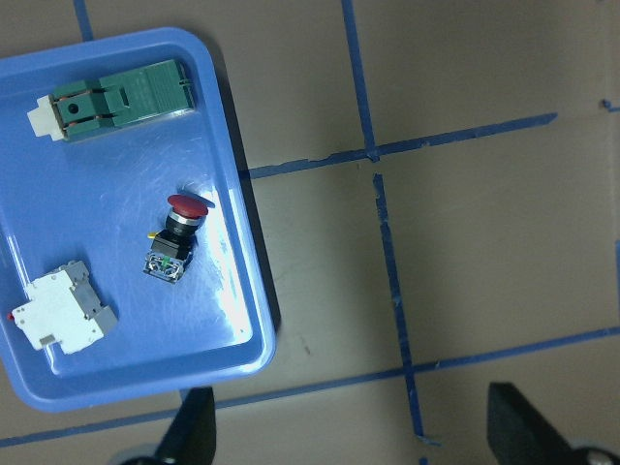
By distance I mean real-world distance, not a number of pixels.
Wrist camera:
As the crow flies, the spot at pixel column 220, row 266 to the spot at pixel column 54, row 387 is 212 millimeters.
Taking depth into account, the spot at pixel column 77, row 192 and the spot at pixel column 584, row 66 are 501 millimeters apart.
The distance between the camera and the spot at pixel column 54, row 387 comes out to 457 millimeters.
